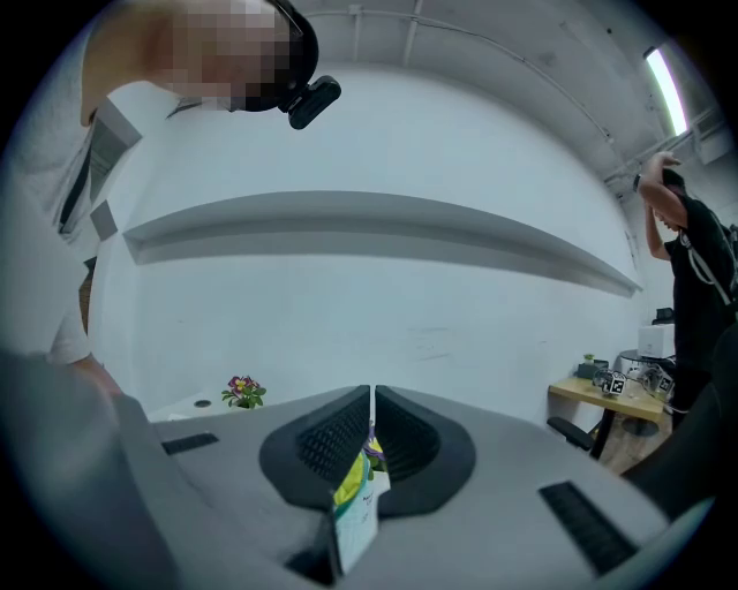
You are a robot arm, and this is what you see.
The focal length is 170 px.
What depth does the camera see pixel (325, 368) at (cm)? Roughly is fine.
Roughly 57 centimeters.

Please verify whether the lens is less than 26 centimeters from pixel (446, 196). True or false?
False.

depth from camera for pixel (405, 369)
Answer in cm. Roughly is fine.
Roughly 60 centimeters.

